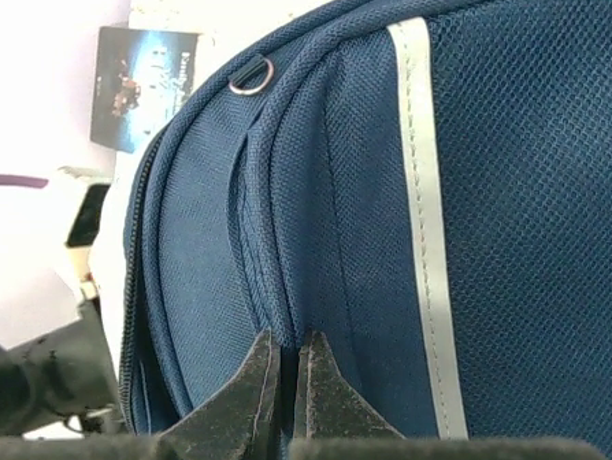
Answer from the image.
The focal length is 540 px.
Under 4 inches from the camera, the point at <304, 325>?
nope
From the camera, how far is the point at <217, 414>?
That's 3.4 inches.
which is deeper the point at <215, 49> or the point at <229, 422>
I'd go with the point at <215, 49>.
